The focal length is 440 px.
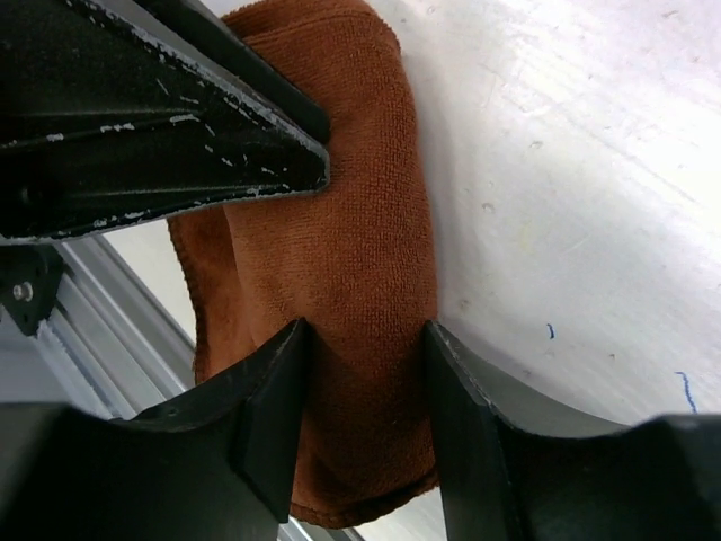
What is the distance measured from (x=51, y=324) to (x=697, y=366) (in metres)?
0.372

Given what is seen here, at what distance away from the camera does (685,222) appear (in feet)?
0.414

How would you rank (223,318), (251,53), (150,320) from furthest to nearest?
(150,320)
(223,318)
(251,53)

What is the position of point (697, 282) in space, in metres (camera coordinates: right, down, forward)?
(0.095, 0.001, 0.126)

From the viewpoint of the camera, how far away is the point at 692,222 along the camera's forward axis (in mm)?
125

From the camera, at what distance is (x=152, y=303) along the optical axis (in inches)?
9.99

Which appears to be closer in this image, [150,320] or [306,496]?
[306,496]

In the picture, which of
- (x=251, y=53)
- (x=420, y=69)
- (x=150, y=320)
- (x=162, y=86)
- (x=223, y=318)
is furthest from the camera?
(x=150, y=320)

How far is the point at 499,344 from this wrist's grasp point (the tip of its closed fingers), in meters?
0.049

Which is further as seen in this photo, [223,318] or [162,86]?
[223,318]

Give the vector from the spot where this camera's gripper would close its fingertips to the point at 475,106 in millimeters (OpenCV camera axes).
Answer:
(38, -77, 3)

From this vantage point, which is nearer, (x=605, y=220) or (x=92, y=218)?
(x=92, y=218)

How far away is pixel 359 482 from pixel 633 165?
5.02 inches

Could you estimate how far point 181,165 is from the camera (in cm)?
11.1

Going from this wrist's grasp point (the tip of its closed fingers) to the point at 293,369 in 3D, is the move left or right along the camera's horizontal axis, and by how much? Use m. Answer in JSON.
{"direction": "left", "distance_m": 0.018}

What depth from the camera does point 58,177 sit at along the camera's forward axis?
0.107m

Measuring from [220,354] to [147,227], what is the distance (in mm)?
105

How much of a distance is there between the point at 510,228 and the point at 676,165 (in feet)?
0.163

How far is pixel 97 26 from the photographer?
8.8cm

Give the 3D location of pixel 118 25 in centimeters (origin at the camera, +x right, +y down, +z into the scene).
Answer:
(-5.0, -5.0, 8.7)

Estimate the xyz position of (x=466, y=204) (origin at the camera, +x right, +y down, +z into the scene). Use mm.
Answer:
(35, -26, 158)

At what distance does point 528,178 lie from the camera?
0.146 m

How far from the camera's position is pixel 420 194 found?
0.144 metres

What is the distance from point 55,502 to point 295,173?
3.77 inches

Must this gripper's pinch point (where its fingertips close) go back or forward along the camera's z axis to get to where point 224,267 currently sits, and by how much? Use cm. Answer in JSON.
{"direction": "forward", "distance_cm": 3.8}

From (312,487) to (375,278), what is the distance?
0.226 ft

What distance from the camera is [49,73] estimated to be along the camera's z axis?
0.093m
